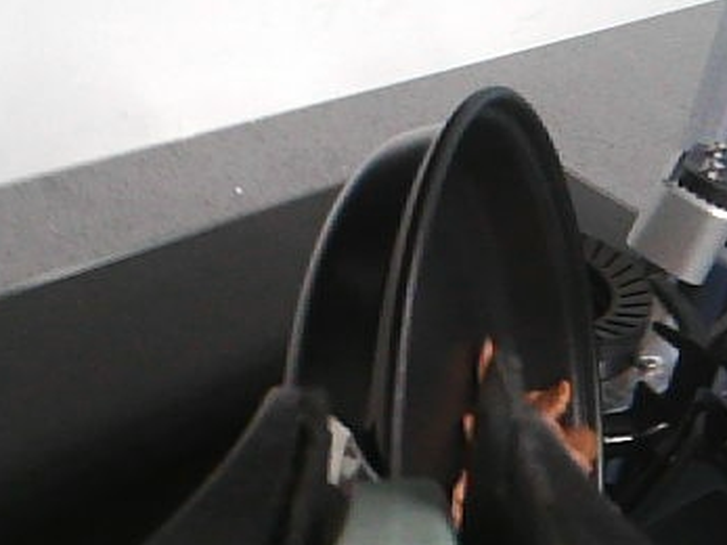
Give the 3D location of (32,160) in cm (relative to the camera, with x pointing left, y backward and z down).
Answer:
(19.2, -60.8, -6.5)

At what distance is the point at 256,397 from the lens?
48.3 cm

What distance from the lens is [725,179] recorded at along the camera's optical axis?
11.26 inches

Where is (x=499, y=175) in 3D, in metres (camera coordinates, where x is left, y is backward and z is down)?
(-0.034, -0.254, -0.024)

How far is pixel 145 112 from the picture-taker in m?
0.64

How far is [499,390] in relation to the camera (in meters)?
0.12

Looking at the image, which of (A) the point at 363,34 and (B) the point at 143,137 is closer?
(B) the point at 143,137

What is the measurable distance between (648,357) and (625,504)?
0.18 m

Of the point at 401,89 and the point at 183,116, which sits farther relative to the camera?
the point at 401,89

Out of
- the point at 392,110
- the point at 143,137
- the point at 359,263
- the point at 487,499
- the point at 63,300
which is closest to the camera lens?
the point at 487,499

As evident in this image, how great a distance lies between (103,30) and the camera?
586 millimetres

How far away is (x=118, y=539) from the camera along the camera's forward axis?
1.324 ft

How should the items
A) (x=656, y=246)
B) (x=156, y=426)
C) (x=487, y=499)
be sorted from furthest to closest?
(x=156, y=426) → (x=656, y=246) → (x=487, y=499)

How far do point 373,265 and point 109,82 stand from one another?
488mm

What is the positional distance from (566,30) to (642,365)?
45.2 centimetres

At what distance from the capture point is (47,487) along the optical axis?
42.5 cm

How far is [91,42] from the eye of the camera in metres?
0.59

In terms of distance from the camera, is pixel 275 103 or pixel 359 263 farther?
pixel 275 103

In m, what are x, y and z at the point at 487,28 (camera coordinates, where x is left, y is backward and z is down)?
(-0.098, -0.803, -0.193)

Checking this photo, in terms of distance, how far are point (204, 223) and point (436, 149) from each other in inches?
18.20

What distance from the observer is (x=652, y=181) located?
722 millimetres

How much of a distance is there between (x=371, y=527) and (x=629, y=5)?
892 millimetres

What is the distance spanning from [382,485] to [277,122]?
0.64 m
